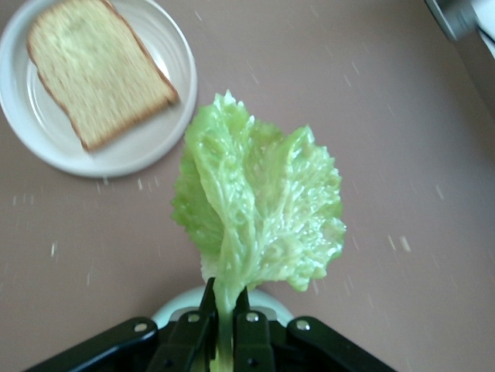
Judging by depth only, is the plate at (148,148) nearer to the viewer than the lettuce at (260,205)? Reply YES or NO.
NO.

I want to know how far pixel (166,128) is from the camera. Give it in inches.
12.9

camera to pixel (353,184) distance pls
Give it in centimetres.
36.2

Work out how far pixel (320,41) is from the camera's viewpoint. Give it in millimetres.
358

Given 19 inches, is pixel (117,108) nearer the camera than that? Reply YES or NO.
YES.

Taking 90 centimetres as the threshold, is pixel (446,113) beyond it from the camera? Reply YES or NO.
NO.

